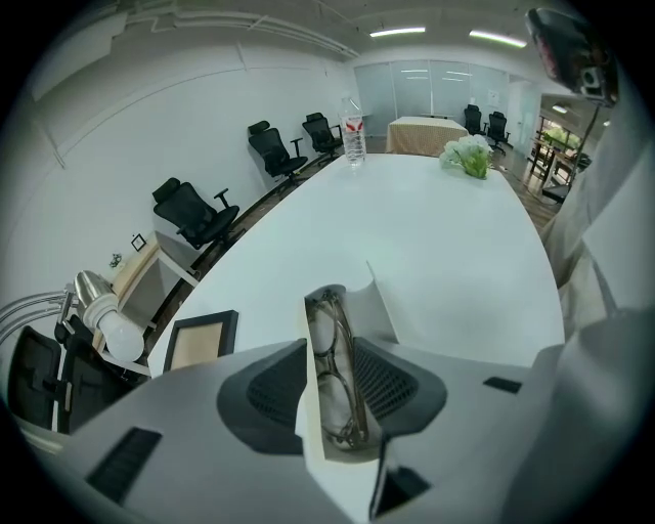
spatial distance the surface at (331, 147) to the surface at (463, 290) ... 3.18 meters.
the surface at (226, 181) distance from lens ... 1.75 meters.
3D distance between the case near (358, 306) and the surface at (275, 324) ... 0.10 meters.
